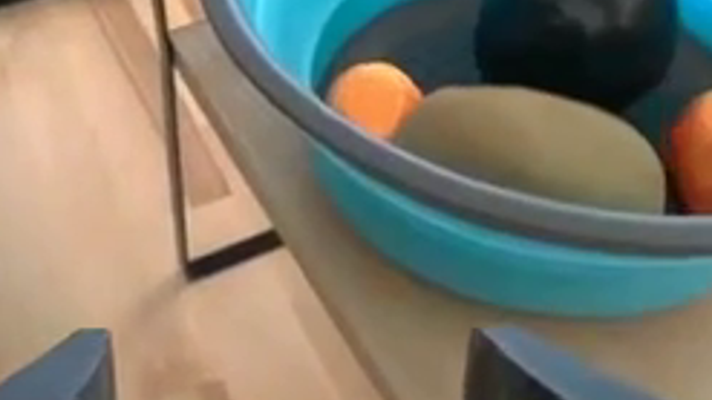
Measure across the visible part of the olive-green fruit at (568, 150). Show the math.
True size ≈ 6.3 cm
Opposite edges: (415, 112), (663, 175)
Size in the image = √((663 - 415)² + (175 - 112)²) = 256 px
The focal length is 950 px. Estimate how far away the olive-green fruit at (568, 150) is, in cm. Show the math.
Distance = focal length · true size / size in the image = 950 · 6.3 / 256 = 23.4 cm
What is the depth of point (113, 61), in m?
0.56
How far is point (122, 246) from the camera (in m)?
0.47
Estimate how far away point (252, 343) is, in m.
0.43
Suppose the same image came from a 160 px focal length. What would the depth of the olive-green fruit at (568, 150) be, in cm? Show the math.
Distance = focal length · true size / size in the image = 160 · 6.3 / 256 = 3.9 cm
